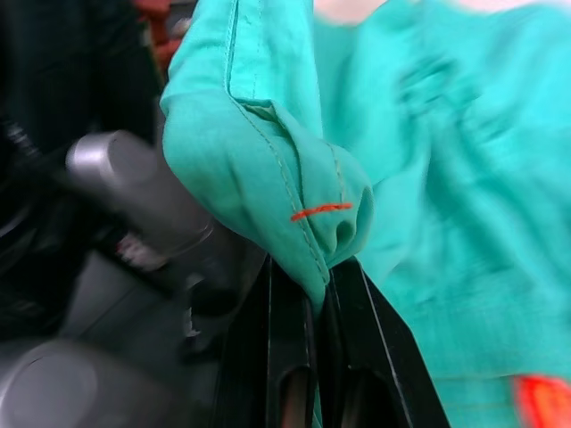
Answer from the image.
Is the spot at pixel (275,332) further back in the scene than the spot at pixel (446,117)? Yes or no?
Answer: No.
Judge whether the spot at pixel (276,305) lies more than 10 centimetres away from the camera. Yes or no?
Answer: No.
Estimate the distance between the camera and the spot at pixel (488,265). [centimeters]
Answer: 13.5
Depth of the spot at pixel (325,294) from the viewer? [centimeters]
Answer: 6.8
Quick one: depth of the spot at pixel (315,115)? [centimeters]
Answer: 11.2
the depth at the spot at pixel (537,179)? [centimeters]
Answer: 16.7
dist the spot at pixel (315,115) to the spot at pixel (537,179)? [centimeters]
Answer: 12.5
